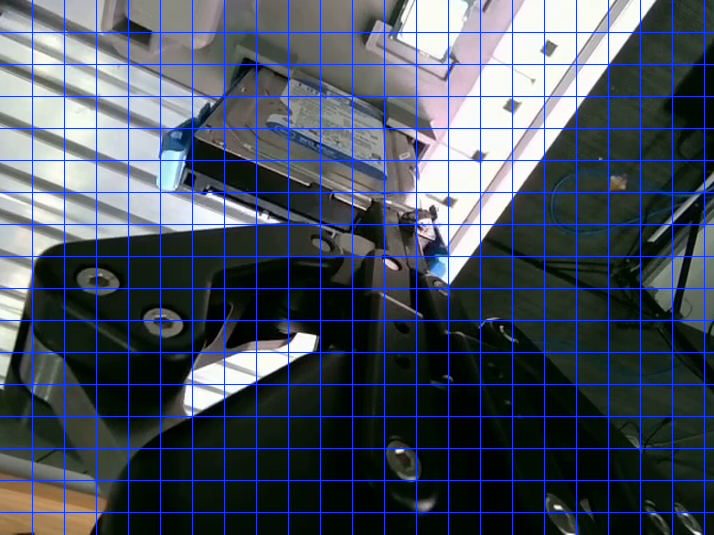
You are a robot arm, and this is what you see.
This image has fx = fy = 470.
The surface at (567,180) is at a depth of 123.2 centimetres.
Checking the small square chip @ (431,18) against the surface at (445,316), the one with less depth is the surface at (445,316).
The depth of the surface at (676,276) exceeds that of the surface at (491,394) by 115.2 centimetres.
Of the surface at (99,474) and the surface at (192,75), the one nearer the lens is the surface at (99,474).
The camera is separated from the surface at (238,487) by 5.8 centimetres.
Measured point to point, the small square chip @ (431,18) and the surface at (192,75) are 15.4 centimetres apart.
